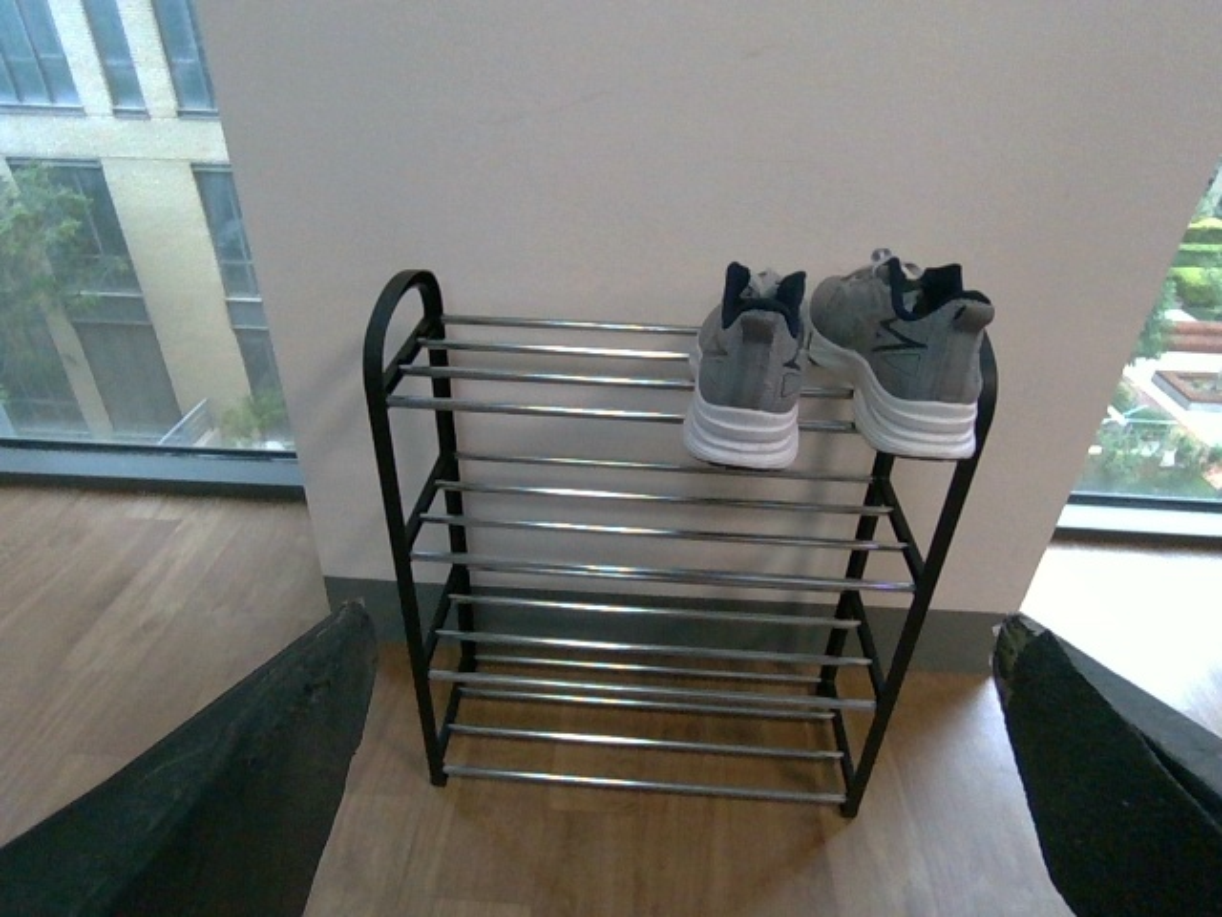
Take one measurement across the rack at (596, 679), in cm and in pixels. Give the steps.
True size ≈ 47.5 cm
Edges: (385, 522), (933, 588)
Apparent size = sqrt((933 - 385)^2 + (588 - 522)^2) = 552 px
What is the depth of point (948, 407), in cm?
51.7
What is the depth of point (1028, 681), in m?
0.091
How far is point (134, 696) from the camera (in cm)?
100.5
